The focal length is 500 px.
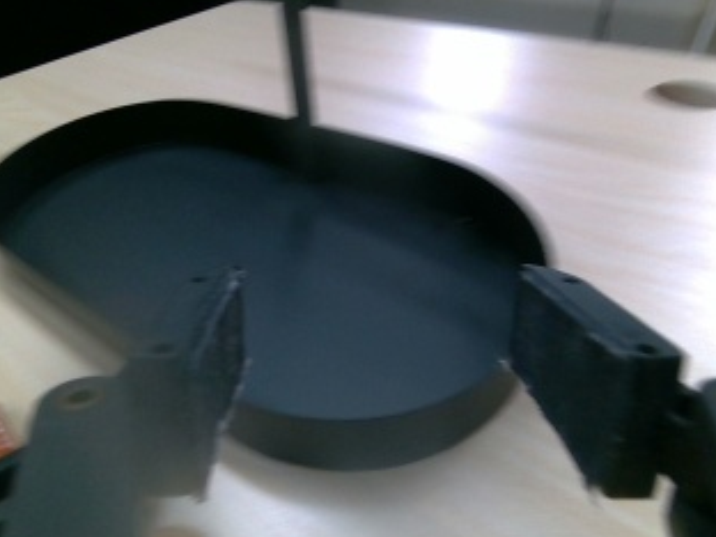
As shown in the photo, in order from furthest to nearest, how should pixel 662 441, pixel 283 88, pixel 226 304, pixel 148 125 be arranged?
pixel 283 88
pixel 148 125
pixel 226 304
pixel 662 441

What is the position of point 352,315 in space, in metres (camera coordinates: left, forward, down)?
(0.003, 0.201, 0.019)

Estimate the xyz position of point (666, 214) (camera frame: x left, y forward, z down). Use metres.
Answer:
(-0.152, 0.252, -0.027)

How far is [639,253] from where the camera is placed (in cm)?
23.1

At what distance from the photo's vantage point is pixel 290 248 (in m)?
0.24

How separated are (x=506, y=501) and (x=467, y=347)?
0.183 ft

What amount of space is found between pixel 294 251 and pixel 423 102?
195 millimetres

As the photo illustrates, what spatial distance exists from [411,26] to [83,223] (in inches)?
16.44

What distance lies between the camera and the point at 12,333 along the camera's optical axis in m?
0.20

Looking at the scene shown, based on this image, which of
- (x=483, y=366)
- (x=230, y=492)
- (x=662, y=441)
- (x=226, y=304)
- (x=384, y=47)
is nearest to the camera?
(x=662, y=441)

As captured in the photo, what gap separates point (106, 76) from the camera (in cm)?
44.5

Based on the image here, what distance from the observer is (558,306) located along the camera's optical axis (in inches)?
3.12

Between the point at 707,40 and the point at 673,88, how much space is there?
98.9cm

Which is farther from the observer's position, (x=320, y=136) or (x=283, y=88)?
(x=283, y=88)

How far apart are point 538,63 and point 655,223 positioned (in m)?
0.23

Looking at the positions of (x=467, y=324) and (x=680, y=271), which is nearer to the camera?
(x=467, y=324)

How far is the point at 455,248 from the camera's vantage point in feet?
0.75

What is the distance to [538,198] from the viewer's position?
0.873 feet

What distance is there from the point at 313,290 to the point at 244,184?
0.10 metres

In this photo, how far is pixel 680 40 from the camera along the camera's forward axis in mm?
1146

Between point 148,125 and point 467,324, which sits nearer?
point 467,324

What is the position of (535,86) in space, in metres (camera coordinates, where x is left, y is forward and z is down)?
(-0.135, 0.385, -0.139)

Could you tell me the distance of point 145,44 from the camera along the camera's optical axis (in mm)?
514
